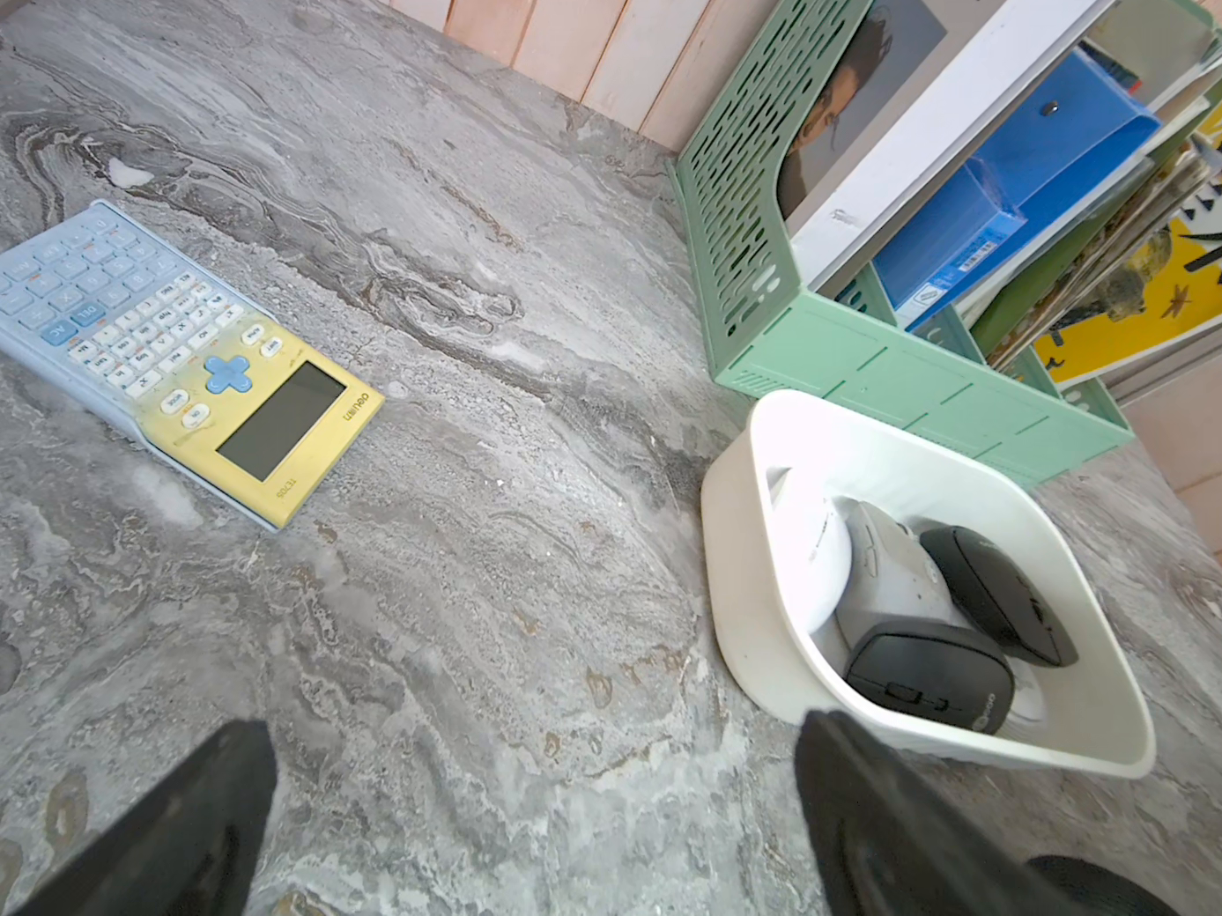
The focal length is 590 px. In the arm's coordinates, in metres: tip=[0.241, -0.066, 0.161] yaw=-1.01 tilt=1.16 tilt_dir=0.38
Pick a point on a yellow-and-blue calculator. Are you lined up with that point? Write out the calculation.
Yellow-and-blue calculator: pixel (94, 305)
Going straight down, the gripper lands at: (365, 818)
Gap right in the picture ≈ -0.144 m
Gap up in the picture ≈ 0.165 m
Picture right, in the arm's axes = (cos(yaw), sin(yaw)) = (cos(-1.01), sin(-1.01)) = (0.532, -0.847)
Picture up, in the arm's axes = (-sin(yaw), cos(yaw)) = (0.847, 0.532)
Move = gap right × picture right + gap up × picture up = -0.144 × (0.532, -0.847) + 0.165 × (0.847, 0.532) = (0.063, 0.210) m
New position = tip + move = (0.241, -0.066) + (0.063, 0.210) = (0.304, 0.144) m
Length of the move = √(0.063² + 0.210²) = 0.219 m
Lined up (within 0.02 m)? 0.219 ≥ 0.02, so no
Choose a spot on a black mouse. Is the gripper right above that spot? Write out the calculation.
Black mouse: pixel (987, 583)
Going straight down, the gripper lands at: (365, 818)
Gap right in the picture ≈ 0.327 m
Gap up in the picture ≈ 0.110 m
Picture right, in the arm's axes = (cos(yaw), sin(yaw)) = (cos(-1.01), sin(-1.01)) = (0.532, -0.847)
Picture up, in the arm's axes = (-sin(yaw), cos(yaw)) = (0.847, 0.532)
Move = gap right × picture right + gap up × picture up = 0.327 × (0.532, -0.847) + 0.110 × (0.847, 0.532) = (0.267, -0.218) m
New position = tip + move = (0.241, -0.066) + (0.267, -0.218) = (0.508, -0.284) m
Length of the move = √(0.267² + (-0.218)²) = 0.345 m
Lined up (within 0.02 m)? 0.345 ≥ 0.02, so no
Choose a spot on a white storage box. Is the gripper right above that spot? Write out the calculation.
White storage box: pixel (876, 462)
Going straight down, the gripper lands at: (365, 818)
Gap right in the picture ≈ 0.275 m
Gap up in the picture ≈ 0.176 m
Picture right, in the arm's axes = (cos(yaw), sin(yaw)) = (cos(-1.01), sin(-1.01)) = (0.532, -0.847)
Picture up, in the arm's axes = (-sin(yaw), cos(yaw)) = (0.847, 0.532)
Move = gap right × picture right + gap up × picture up = 0.275 × (0.532, -0.847) + 0.176 × (0.847, 0.532) = (0.295, -0.139) m
New position = tip + move = (0.241, -0.066) + (0.295, -0.139) = (0.536, -0.205) m
Length of the move = √(0.295² + (-0.139)²) = 0.326 m
Lined up (within 0.02 m)? 0.326 ≥ 0.02, so no
